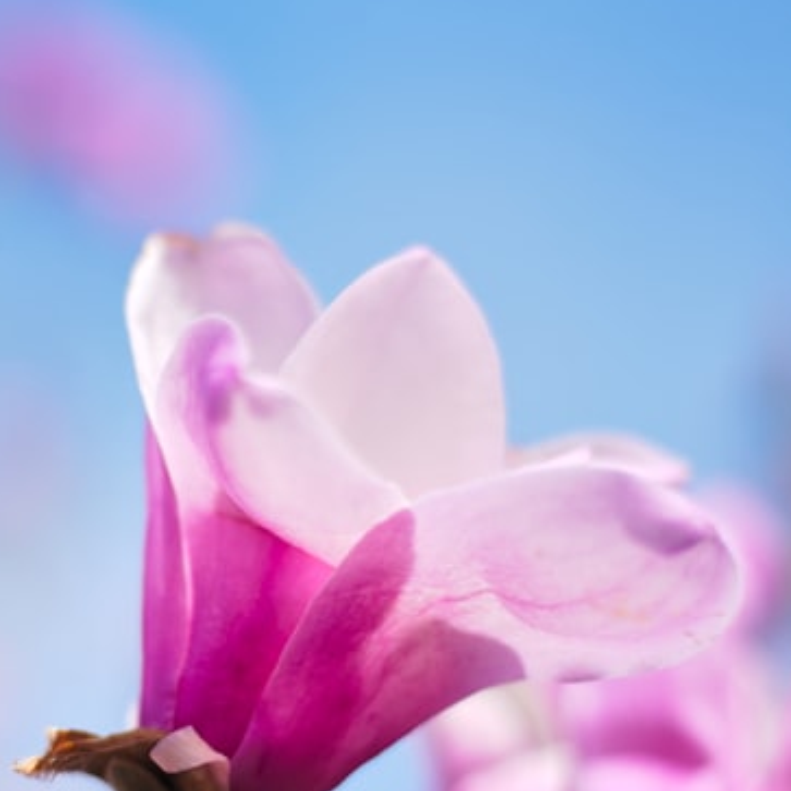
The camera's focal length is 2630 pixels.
The real-world distance between the pink and white petal located at [482, 615] and the surface at [218, 578] is approximately 3.0 cm.
A string stretched from the surface at [186, 691] to the surface at [347, 336] would measure 4.5 cm.
In this image, the depth of the pink and white petal located at [482, 615] is roughly 29.2 cm.
